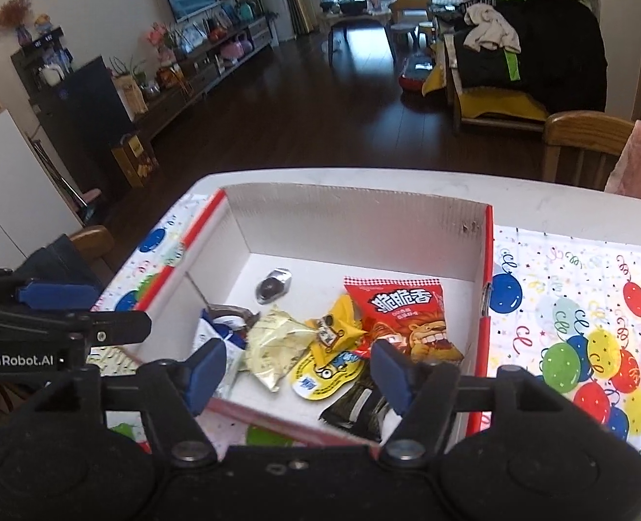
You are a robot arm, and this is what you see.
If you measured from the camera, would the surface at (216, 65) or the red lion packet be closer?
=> The red lion packet.
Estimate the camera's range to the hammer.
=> I can't find the hammer in this picture.
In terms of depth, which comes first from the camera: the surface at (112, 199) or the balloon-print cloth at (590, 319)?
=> The balloon-print cloth at (590, 319).
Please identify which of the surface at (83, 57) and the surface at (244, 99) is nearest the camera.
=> The surface at (83, 57).
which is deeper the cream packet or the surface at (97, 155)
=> The surface at (97, 155).
